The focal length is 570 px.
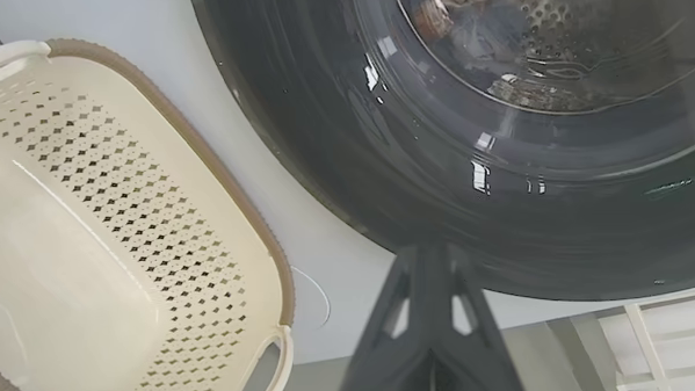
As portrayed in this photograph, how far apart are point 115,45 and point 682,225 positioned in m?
0.440

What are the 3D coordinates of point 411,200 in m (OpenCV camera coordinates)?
(0.046, 0.004, 0.406)

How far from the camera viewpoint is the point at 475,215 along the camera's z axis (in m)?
0.412

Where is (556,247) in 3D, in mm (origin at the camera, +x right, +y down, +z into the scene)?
(156, 40, 408)

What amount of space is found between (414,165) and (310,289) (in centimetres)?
21.7

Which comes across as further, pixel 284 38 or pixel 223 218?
pixel 223 218

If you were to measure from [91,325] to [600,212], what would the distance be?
1.433 feet

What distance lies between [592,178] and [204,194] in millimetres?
317

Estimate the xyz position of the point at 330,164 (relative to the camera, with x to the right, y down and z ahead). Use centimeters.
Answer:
(-1.1, -2.2, 40.2)

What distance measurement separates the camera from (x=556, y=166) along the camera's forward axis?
0.414 metres

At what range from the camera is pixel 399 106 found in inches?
16.26

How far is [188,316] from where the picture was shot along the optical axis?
0.568 metres

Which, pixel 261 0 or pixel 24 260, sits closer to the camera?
pixel 261 0

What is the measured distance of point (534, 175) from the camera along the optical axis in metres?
0.421

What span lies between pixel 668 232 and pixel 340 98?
0.244 m

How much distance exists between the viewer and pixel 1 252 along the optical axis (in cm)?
49.5

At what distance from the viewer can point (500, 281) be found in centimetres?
42.9

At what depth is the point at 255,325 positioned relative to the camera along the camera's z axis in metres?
0.526

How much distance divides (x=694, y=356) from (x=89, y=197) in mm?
1358

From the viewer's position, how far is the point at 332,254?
0.531 m

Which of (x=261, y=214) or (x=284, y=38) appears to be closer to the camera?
(x=284, y=38)
